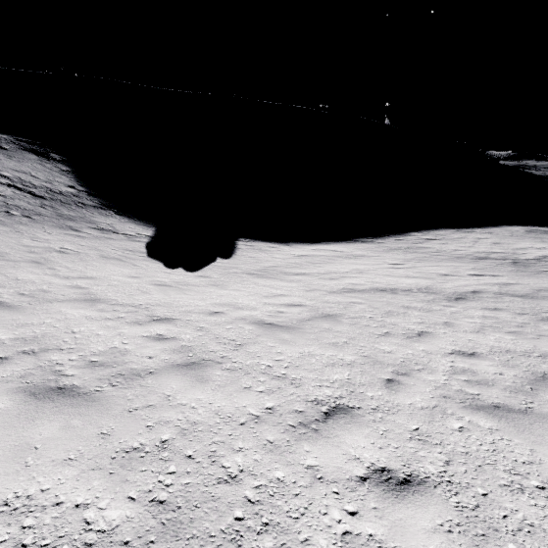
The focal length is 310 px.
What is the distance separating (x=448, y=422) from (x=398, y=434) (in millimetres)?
813

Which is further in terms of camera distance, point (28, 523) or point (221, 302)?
point (221, 302)

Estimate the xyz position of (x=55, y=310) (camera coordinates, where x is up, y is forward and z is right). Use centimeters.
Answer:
(-78, 649, -468)

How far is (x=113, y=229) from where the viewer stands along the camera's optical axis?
17202 millimetres

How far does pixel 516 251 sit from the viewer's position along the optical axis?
63.8ft

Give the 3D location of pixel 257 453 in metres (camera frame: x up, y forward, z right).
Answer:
(-1.83, 3.25, -0.18)

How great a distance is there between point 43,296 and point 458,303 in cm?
1148

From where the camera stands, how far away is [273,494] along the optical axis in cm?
282

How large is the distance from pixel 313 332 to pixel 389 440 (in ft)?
10.7

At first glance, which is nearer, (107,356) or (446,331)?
(107,356)

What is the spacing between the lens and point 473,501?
2.96m

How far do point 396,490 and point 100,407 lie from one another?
3240mm

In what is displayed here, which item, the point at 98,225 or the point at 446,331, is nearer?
the point at 446,331

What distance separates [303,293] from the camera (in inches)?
407

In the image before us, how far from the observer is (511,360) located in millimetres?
6157

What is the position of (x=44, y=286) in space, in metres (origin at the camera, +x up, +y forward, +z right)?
(-0.33, 7.75, -5.89)

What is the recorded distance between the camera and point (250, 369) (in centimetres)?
490

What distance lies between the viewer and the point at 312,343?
6.18m

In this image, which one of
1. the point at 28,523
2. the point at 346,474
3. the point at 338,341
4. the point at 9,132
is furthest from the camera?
the point at 9,132

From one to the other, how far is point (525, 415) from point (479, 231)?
2558 centimetres

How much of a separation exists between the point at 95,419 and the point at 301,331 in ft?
14.0

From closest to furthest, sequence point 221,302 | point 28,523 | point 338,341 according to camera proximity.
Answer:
point 28,523 → point 338,341 → point 221,302

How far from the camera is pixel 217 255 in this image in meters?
15.9
